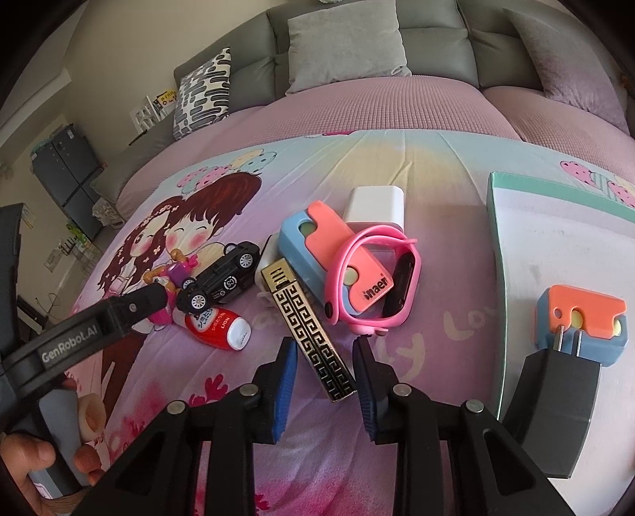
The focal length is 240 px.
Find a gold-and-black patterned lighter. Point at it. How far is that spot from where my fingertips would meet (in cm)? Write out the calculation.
Where the fingertips would meet: pixel (323, 348), depth ≈ 12.9 cm
Gold-and-black patterned lighter: pixel (338, 382), depth ≈ 11.0 cm
Forward = object depth - fingertip depth = 11.0 - 12.9 = -1.9 cm
Right of the fingertips ≈ 0.7 cm
Down from the fingertips ≈ 1.2 cm
Distance = √(forward² + right² + down²) = √((-1.9)² + 0.7² + 1.2²) = 2.4 cm
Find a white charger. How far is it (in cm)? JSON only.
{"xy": [371, 205], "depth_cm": 15.7}
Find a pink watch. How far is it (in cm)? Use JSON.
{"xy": [384, 235], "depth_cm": 13.5}
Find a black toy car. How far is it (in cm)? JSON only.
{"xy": [228, 276], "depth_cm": 15.9}
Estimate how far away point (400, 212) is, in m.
0.151
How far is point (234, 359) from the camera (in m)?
0.148
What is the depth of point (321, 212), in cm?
14.5
